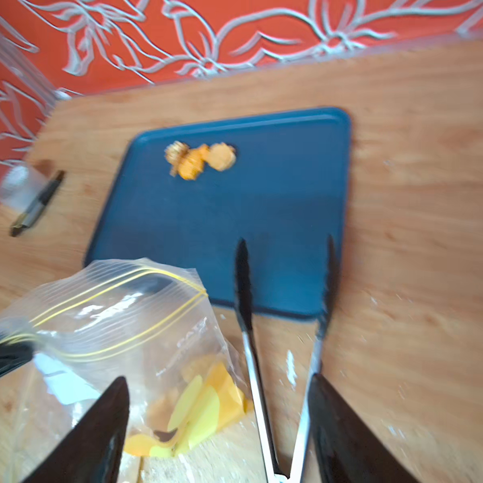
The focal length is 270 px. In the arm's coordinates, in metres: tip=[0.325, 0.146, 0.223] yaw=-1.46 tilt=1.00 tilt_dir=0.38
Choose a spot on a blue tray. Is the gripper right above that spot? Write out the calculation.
Blue tray: pixel (275, 202)
Where the gripper would land: (300, 388)
Gap right in the picture: about -0.007 m
Gap up in the picture: about 0.202 m
Picture right, in the arm's axes = (cos(yaw), sin(yaw)) = (cos(-1.46), sin(-1.46)) = (0.111, -0.994)
Picture up, in the arm's axes = (-sin(yaw), cos(yaw)) = (0.994, 0.111)
Move = gap right * picture right + gap up * picture up = -0.007 * (0.111, -0.994) + 0.202 * (0.994, 0.111) = (0.200, 0.029) m
New position = tip + move = (0.325, 0.146) + (0.200, 0.029) = (0.525, 0.175) m
Distance to move = sqrt(0.200^2 + 0.029^2) = 0.202 m
Lined up (within 0.02 m)? 0.202 >= 0.02, so no
